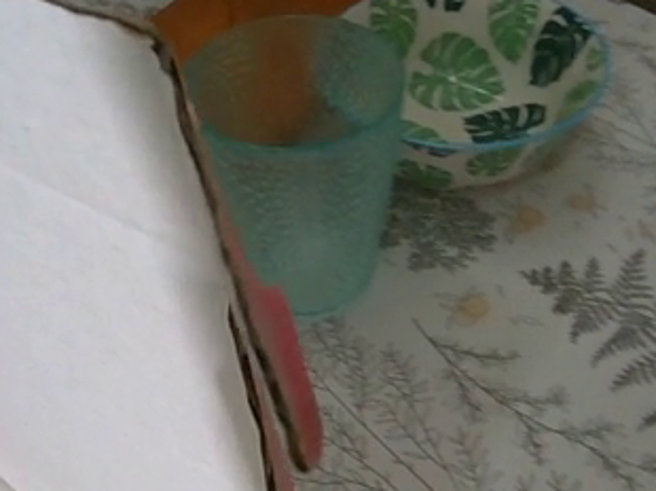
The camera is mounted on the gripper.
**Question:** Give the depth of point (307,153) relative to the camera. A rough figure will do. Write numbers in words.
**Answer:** Twenty-six centimetres.

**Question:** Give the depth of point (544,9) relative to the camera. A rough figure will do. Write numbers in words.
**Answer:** Thirty-nine centimetres.

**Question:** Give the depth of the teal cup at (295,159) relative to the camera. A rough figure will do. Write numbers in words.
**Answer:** Twenty-six centimetres.

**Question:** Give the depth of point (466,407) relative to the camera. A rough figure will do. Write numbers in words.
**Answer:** Thirty centimetres.

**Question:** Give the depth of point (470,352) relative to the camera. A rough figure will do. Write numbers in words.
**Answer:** Thirty-two centimetres.

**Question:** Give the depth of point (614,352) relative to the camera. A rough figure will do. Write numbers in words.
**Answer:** Thirty-two centimetres.

